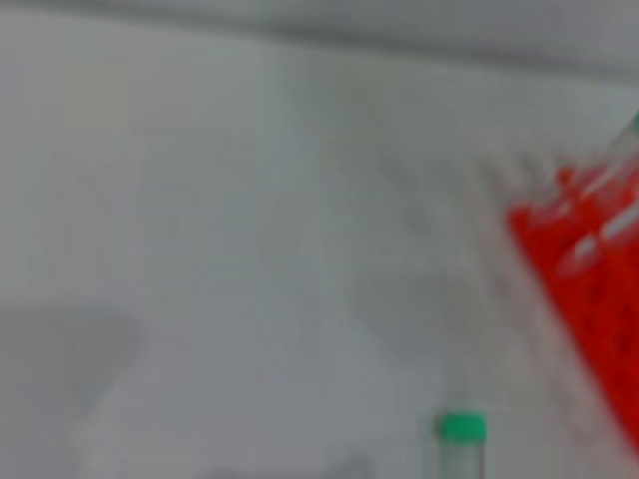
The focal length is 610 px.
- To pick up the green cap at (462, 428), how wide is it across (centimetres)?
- 1.5 centimetres.
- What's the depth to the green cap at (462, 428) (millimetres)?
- 286 millimetres.
